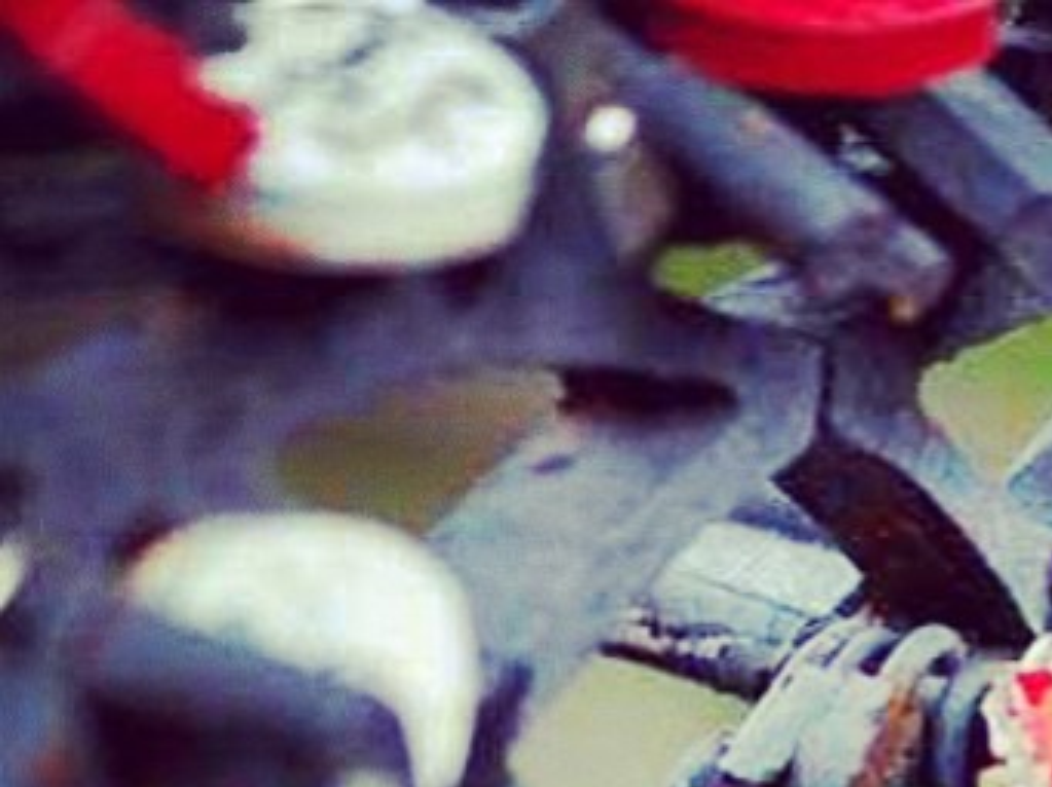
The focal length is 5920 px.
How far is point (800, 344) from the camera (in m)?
1.159
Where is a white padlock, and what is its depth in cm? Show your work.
Location: (334, 615)
Edges: (174, 532), (476, 692)
Size in pixels = √((476 - 174)² + (692 - 532)²) = 342 px
Real size ≈ 5.8 cm
Depth = focal length · real size / size in pixels = 5920 · 5.8 / 342 = 100.4 cm
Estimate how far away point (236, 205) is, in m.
1.021
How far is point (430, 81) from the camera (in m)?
1.050
